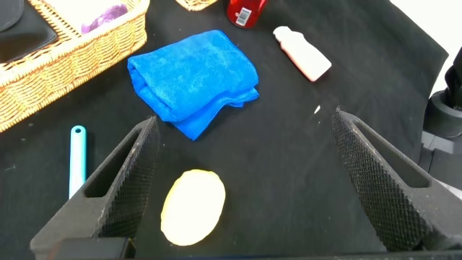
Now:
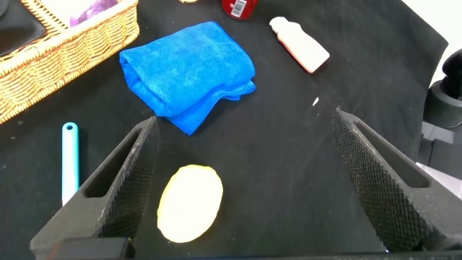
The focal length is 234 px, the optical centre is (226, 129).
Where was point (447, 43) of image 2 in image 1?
[447, 55]
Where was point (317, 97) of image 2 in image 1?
[318, 105]
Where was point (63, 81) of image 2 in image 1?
[73, 85]
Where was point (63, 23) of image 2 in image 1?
[74, 29]
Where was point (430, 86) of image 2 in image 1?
[430, 96]
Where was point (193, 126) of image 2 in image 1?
[197, 131]
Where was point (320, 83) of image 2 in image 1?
[321, 91]
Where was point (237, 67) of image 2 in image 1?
[241, 75]
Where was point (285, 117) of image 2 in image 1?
[287, 124]
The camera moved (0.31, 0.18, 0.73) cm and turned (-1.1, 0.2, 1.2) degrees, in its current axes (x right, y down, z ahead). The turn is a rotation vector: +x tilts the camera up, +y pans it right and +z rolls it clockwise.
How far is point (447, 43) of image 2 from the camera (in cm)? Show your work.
In image 1: (447, 55)
Lens distortion: small
Corrected for the turn = (447, 55) rotated by (1.1, -0.2, -1.2) degrees = (445, 46)
Shift in y = 46 - 43 = 3 px, too small to triangulate
Estimated depth ~ 60.1 cm
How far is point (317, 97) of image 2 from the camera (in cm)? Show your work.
In image 1: (318, 105)
Lens distortion: small
Corrected for the turn = (318, 105) rotated by (1.1, -0.2, -1.2) degrees = (317, 99)
Shift in y = 99 - 97 = 2 px, too small to triangulate
Estimated depth ~ 39.0 cm
